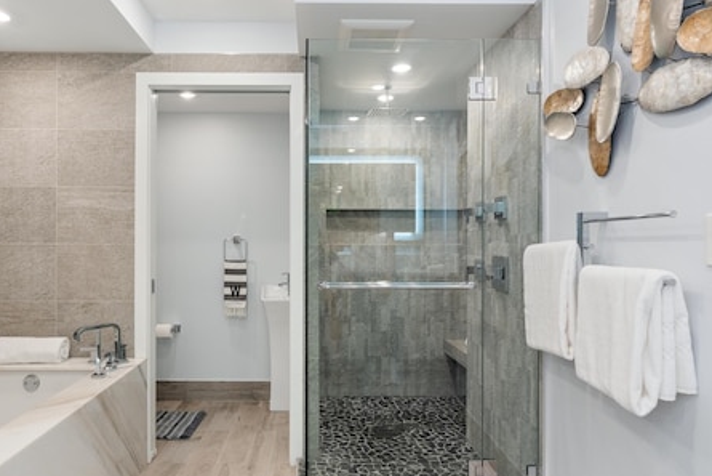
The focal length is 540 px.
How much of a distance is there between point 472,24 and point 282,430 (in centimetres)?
267

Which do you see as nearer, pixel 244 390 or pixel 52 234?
pixel 52 234

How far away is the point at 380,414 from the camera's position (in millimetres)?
2460

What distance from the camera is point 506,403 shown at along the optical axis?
245 cm

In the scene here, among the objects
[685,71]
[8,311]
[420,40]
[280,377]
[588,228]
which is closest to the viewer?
[685,71]

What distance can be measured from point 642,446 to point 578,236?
28.2 inches

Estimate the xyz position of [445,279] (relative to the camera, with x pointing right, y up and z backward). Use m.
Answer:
(0.39, -0.19, -2.43)

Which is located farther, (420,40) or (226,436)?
(226,436)

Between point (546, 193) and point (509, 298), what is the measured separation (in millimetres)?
486

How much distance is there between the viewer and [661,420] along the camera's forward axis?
5.31ft

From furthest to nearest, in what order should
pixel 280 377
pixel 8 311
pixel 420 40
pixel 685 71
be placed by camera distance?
pixel 280 377
pixel 8 311
pixel 420 40
pixel 685 71

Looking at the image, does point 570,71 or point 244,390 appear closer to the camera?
point 570,71

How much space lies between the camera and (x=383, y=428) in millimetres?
2465

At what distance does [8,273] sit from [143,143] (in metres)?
1.07

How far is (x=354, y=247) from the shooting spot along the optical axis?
7.95ft

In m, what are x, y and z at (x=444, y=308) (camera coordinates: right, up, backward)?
(0.39, -0.32, -2.45)

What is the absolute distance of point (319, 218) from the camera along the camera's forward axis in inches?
95.6

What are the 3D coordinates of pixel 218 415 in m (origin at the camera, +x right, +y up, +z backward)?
(-0.99, -1.28, -3.77)

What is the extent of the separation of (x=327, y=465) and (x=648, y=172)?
177 cm

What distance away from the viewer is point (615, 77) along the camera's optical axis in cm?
179

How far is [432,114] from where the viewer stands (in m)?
2.40

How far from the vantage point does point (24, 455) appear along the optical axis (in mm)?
1720

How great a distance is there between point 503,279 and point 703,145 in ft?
3.63
